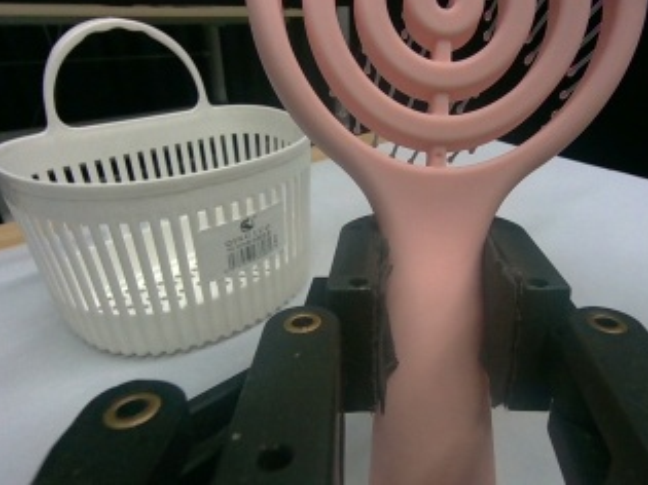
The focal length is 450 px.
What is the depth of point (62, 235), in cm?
19.6
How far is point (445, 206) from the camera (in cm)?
7.9
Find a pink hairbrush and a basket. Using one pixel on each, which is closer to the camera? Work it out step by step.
Pink hairbrush: at (437, 200), depth ≈ 7.9 cm
Basket: at (157, 202), depth ≈ 19.1 cm
Compare the depths: 7.9 < 19.1
Closer to the camera: pink hairbrush
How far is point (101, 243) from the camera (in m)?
0.196
